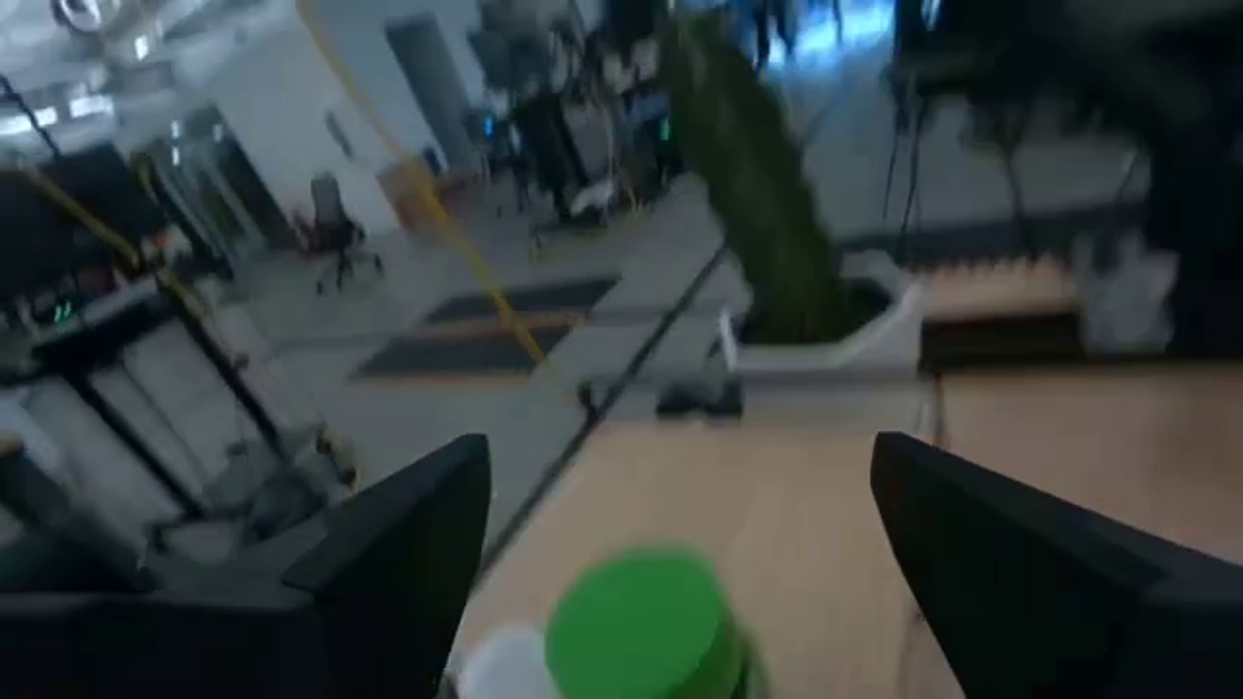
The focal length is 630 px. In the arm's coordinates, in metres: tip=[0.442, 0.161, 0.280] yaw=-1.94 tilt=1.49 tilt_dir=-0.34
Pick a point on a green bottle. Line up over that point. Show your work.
Green bottle: at (641, 622)
Spot straight below the gripper: below the picture
Offset right in the picture ~ -0.023 m
Offset up in the picture ~ 0.010 m
Picture right, in the arm's axes = (cos(yaw), sin(yaw)) = (cos(-1.94), sin(-1.94)) = (-0.361, -0.933)
Picture up, in the arm's axes = (-sin(yaw), cos(yaw)) = (0.933, -0.361)
Move = offset right * picture right + offset up * picture up = -0.023 * (-0.361, -0.933) + 0.010 * (0.933, -0.361) = (0.018, 0.018) m
Goal = tip + move = (0.442, 0.161) + (0.018, 0.018) = (0.460, 0.179) m
Distance to move = sqrt(0.018**2 + 0.018**2) = 0.025 m
Already lined up (within 0.02 m)? 0.025 >= 0.02, so no
